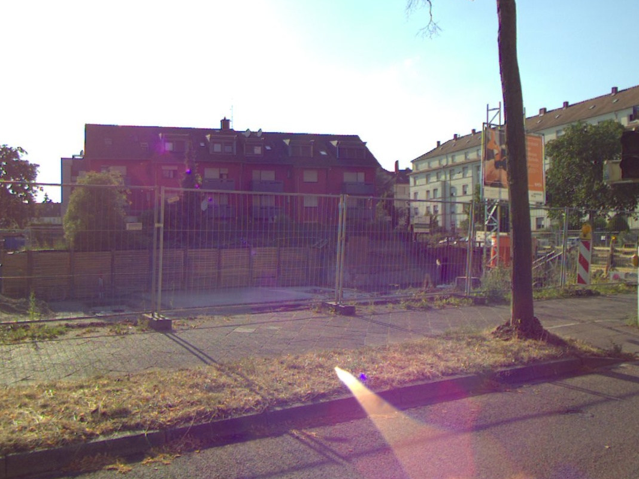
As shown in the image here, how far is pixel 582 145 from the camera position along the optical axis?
48116mm

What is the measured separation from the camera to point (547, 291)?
13896mm

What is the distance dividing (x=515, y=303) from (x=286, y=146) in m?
61.6

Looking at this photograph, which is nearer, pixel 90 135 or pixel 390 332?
pixel 390 332

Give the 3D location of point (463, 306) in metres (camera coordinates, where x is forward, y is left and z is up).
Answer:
(11.07, -2.51, -1.14)

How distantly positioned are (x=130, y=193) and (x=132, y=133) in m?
7.01

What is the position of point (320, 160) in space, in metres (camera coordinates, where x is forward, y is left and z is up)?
(67.90, 0.13, 8.69)

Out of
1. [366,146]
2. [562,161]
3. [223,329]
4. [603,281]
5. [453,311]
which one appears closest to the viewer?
[223,329]

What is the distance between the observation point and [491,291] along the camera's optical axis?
13104 millimetres

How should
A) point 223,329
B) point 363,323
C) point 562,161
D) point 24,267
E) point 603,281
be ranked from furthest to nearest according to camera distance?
point 562,161
point 24,267
point 603,281
point 363,323
point 223,329

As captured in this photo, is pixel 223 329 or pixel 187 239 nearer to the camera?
pixel 223 329

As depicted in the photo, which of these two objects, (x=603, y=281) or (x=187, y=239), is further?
(x=187, y=239)

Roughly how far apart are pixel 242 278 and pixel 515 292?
4216 cm

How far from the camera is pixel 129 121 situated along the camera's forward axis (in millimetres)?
65241

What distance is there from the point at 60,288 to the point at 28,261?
2.99 metres

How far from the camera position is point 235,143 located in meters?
66.2

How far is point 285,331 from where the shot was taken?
808cm

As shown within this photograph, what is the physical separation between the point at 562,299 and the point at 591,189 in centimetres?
3920

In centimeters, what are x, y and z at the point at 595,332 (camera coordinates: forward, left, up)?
(931, -395, -129)

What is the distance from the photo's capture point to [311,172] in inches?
2690

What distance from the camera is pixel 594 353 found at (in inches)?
317

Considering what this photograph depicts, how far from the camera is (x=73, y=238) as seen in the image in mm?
43451

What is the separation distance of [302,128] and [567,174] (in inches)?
1329
